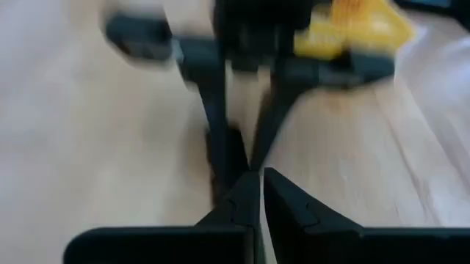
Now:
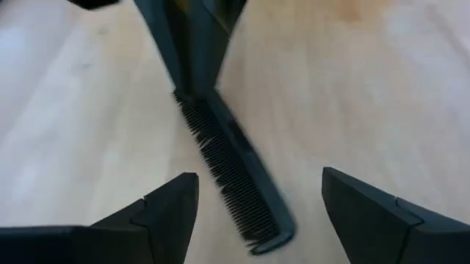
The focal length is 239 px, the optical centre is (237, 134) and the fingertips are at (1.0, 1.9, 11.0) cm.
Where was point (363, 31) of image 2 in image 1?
[342, 122]
